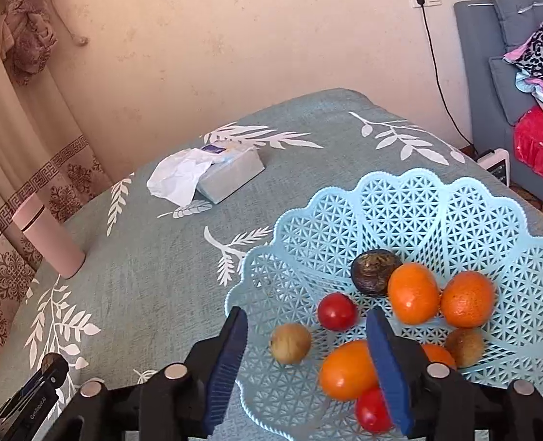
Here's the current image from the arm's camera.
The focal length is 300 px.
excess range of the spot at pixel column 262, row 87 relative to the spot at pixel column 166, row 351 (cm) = 83.0
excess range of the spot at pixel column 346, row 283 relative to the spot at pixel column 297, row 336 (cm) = 6.4
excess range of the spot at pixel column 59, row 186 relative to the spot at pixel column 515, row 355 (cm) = 62.4
